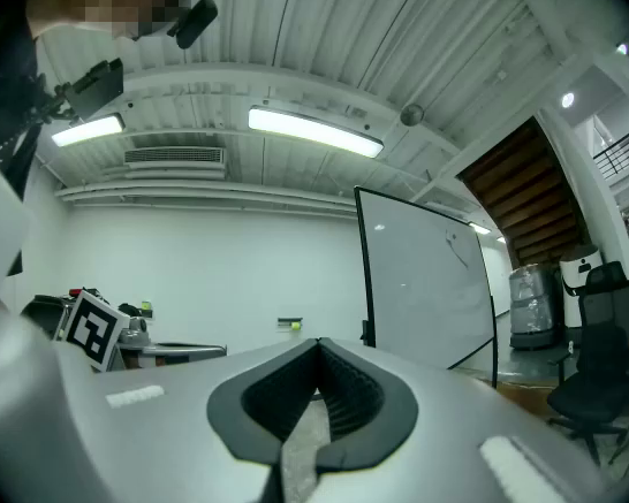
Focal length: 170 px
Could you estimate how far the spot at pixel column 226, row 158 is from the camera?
1.7 m

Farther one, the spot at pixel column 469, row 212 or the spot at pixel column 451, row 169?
the spot at pixel column 469, row 212

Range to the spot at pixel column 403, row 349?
0.6 m

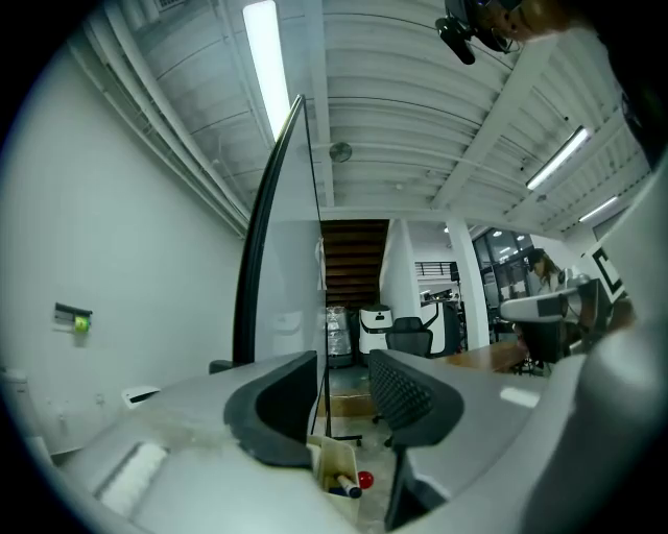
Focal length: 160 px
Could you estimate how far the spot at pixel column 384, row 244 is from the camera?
2.8 m

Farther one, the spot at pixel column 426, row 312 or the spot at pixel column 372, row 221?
the spot at pixel column 372, row 221

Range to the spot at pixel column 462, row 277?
1.9 m

